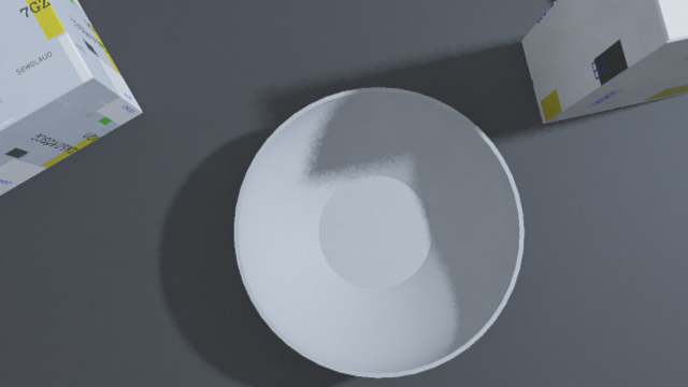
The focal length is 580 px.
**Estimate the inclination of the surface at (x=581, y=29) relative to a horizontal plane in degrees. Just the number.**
90

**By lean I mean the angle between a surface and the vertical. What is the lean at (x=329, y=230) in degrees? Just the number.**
90

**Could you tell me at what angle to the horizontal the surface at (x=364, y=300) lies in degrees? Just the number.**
30

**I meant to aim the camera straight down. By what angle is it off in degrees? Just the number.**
6

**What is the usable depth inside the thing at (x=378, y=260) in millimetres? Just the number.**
34

